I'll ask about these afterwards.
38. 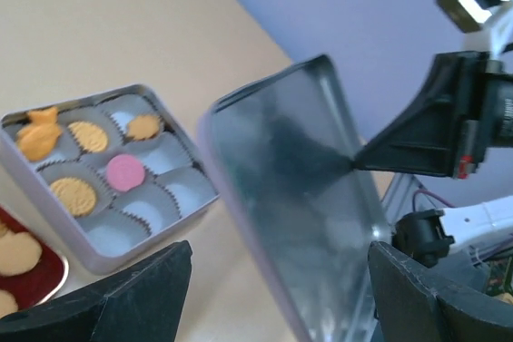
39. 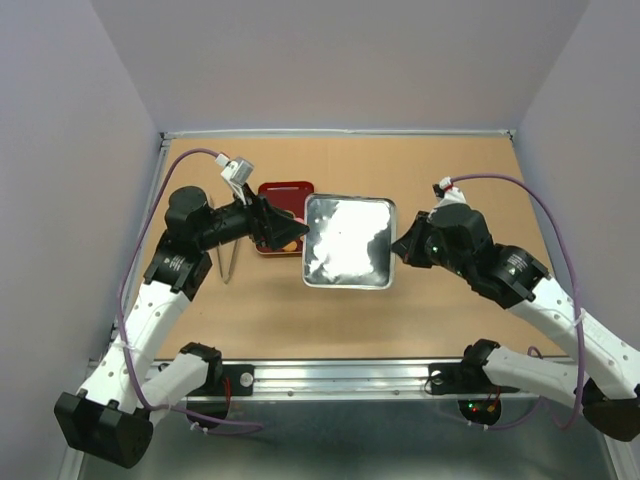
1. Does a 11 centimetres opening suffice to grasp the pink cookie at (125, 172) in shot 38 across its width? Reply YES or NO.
YES
